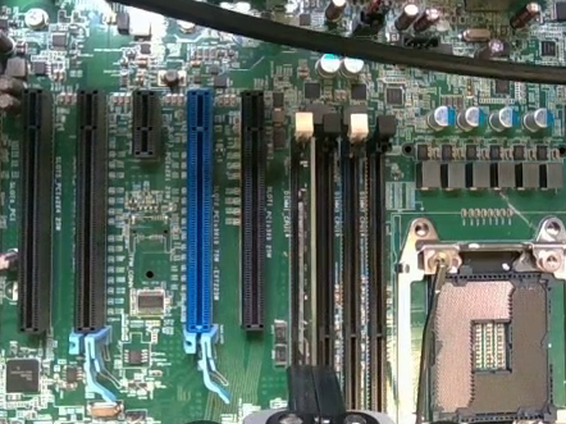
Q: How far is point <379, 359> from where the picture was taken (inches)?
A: 7.9 in.
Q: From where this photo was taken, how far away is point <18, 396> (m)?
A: 0.190 m.
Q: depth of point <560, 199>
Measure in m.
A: 0.211 m.
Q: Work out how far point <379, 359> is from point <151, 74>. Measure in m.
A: 0.144 m.
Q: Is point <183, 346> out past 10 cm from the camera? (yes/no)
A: Yes.
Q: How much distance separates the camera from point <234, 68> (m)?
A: 0.200 m.
